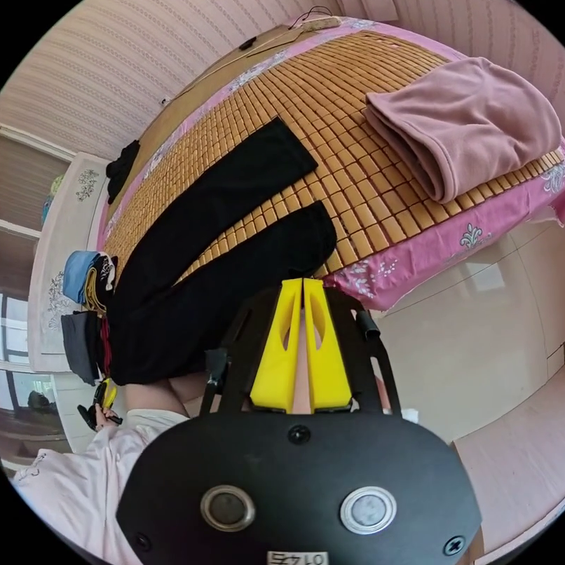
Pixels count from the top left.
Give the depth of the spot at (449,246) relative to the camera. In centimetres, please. Depth: 19.9 centimetres.
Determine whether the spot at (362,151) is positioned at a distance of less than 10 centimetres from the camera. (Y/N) N
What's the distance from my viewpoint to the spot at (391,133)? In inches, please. About 8.2 inches.
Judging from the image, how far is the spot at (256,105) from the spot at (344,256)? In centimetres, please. ~50.0 centimetres
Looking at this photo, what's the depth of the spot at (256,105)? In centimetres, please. Approximately 40.4 centimetres.
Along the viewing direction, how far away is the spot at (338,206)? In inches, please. About 10.1 inches.
